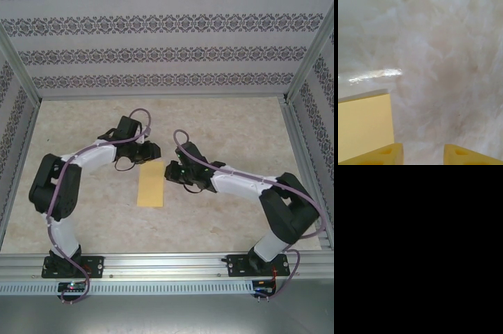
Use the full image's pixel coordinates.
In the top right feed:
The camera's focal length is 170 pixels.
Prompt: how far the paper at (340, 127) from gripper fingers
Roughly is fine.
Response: Estimated at 3 in.

